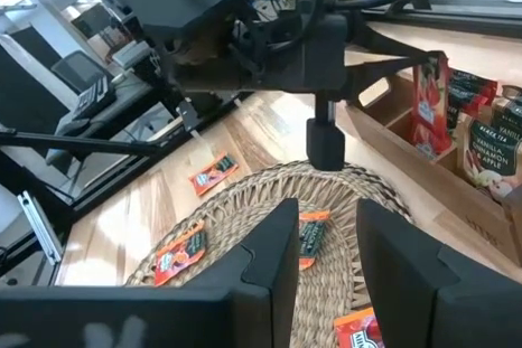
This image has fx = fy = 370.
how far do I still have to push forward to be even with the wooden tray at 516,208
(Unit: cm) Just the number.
10

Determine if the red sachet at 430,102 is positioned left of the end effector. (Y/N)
N

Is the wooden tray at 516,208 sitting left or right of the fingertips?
right

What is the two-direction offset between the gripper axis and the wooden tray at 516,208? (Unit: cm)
right 13, down 6

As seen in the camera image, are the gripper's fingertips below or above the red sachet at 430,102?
below

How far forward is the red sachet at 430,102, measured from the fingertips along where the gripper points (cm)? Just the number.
21

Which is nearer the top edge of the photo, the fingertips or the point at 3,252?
the fingertips

